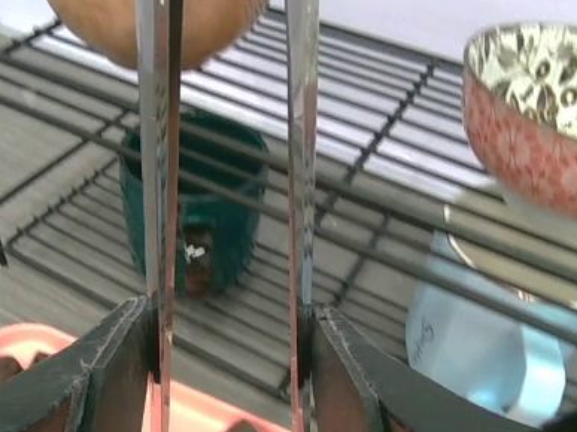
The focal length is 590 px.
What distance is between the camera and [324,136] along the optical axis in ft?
1.73

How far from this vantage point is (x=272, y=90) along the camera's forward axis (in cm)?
54.7

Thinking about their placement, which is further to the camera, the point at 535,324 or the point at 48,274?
the point at 48,274

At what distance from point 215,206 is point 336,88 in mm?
241

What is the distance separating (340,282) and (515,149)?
0.20 meters

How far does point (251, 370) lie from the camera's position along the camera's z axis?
34.4 centimetres

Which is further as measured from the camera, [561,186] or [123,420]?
[561,186]

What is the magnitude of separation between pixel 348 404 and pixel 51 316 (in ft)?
1.01

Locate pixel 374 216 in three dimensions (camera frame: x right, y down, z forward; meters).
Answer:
(0.067, 0.001, 0.466)

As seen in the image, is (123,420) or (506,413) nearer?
(123,420)

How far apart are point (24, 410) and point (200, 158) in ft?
0.85

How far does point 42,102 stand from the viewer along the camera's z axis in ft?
1.78

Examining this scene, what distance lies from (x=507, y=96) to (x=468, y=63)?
57mm

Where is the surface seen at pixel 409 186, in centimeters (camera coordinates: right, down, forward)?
(9.9, -2.3, 49.3)

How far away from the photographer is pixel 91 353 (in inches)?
4.05

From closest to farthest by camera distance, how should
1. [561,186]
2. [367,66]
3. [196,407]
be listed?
[561,186] → [196,407] → [367,66]

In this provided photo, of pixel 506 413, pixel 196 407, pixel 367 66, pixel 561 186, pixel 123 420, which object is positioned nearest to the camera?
pixel 123 420

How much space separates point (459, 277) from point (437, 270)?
0.60 inches

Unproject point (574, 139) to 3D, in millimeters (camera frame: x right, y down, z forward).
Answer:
(93, -25, 200)

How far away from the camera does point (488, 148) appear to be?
0.23 m

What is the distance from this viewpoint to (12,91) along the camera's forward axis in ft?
1.80

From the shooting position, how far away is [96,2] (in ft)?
0.86

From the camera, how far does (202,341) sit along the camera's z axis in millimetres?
355
